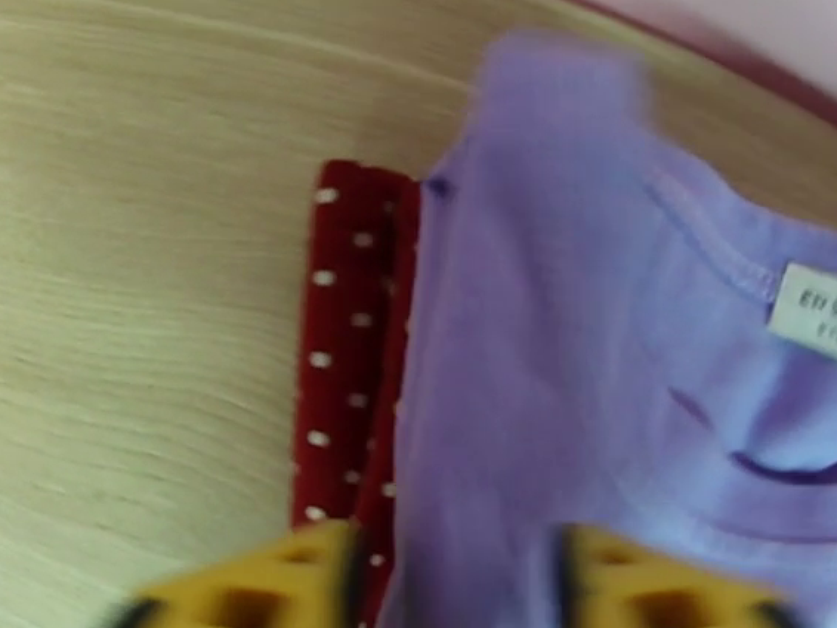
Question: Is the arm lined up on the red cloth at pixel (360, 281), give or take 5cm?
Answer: yes

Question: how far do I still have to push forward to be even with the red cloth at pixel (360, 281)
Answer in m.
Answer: Estimated 0.054m.

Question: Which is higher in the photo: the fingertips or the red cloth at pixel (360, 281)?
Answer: The red cloth at pixel (360, 281) is higher in the photo.

